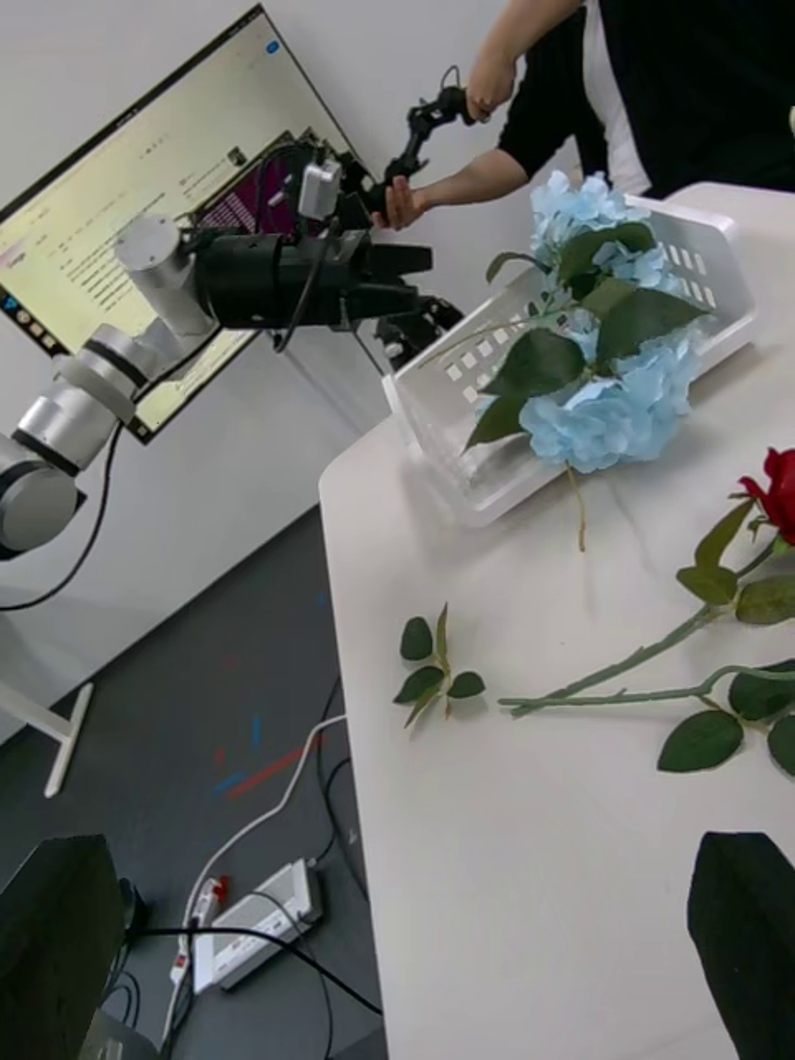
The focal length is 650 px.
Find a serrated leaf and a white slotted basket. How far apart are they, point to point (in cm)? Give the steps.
Serrated leaf: pixel (711, 737), depth: about 41.7 cm
White slotted basket: pixel (438, 403), depth: about 87.6 cm
Gap in the image plane: about 33.7 cm
Depth gap = 87.6 - 41.7 = 45.9 cm
Distance = sqrt(gap in the image plane^2 + depth gap^2) = sqrt(33.7^2 + 45.9^2) = 56.9 cm
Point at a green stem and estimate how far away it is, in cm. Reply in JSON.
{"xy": [708, 686], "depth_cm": 44.0}
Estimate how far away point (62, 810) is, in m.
2.52
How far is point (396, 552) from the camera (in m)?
0.80
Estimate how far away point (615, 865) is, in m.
0.41
